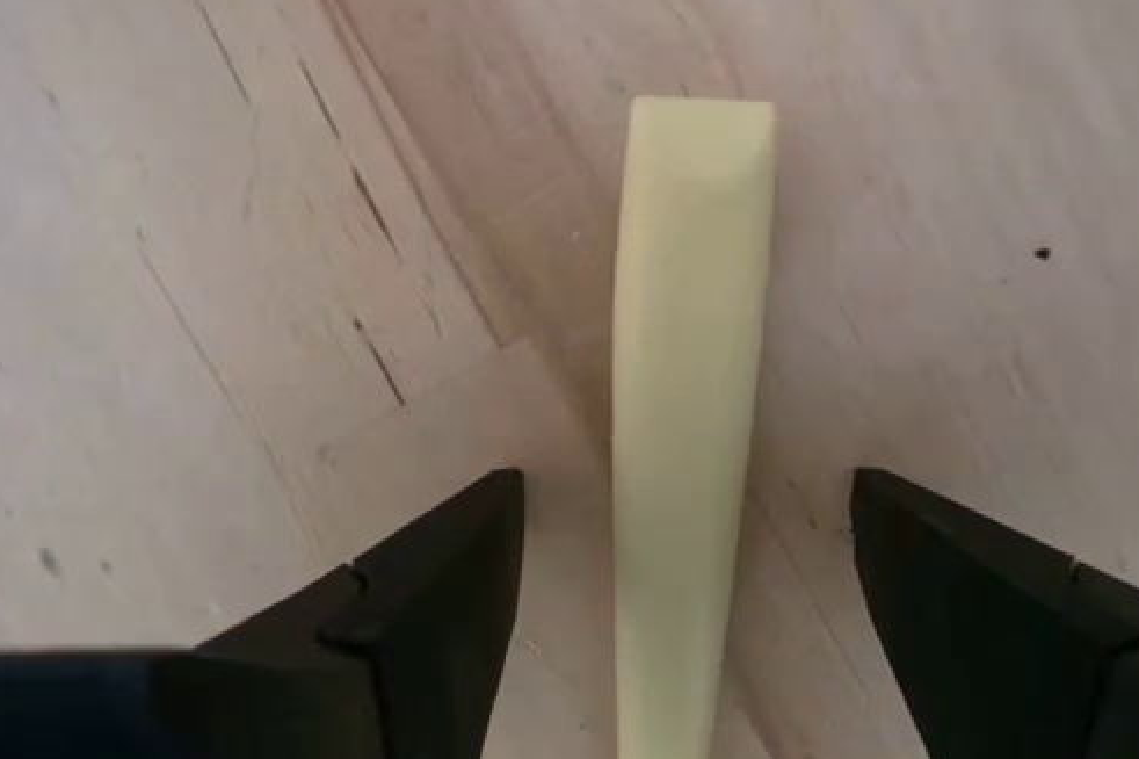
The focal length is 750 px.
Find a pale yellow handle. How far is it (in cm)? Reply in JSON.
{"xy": [685, 418], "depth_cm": 9.8}
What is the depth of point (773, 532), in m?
0.11
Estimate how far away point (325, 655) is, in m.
0.06
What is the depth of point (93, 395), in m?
0.11
